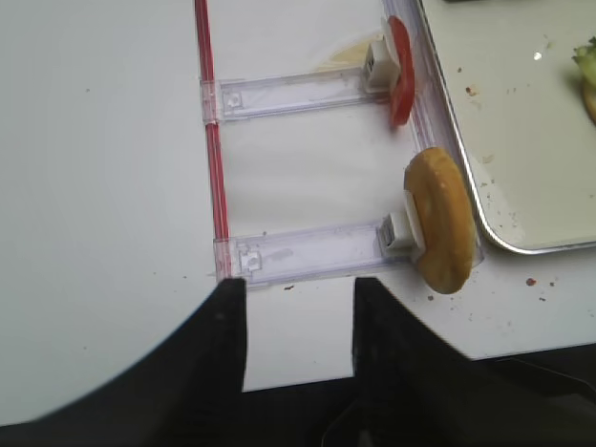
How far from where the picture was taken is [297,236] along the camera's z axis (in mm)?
347

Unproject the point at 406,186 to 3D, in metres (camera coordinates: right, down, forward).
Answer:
(0.074, -0.025, 0.318)

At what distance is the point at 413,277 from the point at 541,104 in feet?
0.586

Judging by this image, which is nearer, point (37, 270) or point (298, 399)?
point (298, 399)

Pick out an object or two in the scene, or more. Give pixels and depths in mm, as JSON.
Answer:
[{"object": "tomato slice", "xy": [403, 71], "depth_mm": 335}]

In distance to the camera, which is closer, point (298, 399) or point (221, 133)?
point (298, 399)

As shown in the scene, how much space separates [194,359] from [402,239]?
0.238 metres

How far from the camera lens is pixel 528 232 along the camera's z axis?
1.131 feet

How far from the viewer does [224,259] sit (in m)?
0.343

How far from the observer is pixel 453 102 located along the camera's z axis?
37.8 centimetres

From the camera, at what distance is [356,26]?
1.317 ft

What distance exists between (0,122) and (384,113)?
31.1cm

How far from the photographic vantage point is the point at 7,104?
1.260ft

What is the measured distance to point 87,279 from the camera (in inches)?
13.39

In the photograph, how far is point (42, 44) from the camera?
40.1 cm

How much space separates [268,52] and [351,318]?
0.758 feet

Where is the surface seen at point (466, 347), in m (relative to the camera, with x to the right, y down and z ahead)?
(0.115, 0.084, 0.324)
